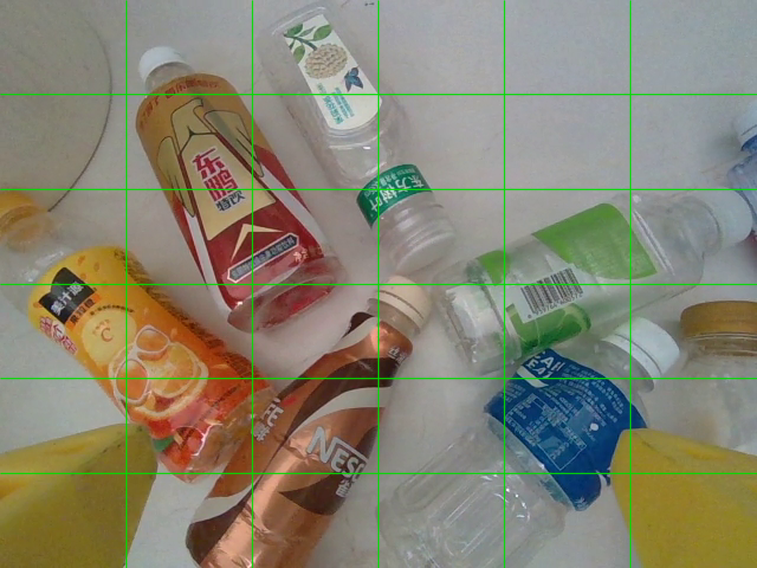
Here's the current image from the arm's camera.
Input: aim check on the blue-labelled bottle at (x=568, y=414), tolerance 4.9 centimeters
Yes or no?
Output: No
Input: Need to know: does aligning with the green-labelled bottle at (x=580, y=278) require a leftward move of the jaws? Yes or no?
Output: No
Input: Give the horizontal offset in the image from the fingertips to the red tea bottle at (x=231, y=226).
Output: 7.4 centimeters left
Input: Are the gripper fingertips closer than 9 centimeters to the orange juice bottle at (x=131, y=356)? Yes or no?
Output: No
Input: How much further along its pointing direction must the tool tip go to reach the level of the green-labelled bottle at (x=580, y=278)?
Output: 12.5 centimeters
